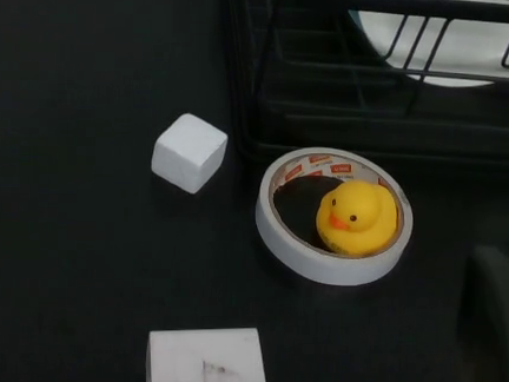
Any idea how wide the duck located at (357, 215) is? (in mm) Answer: 49mm, roughly.
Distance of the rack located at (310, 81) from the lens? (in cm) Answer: It's 54.6cm away.
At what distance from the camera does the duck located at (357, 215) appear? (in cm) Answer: Somewhere near 42.1cm.
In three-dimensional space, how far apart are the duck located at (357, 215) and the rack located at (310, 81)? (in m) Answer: Looks like 0.152m.
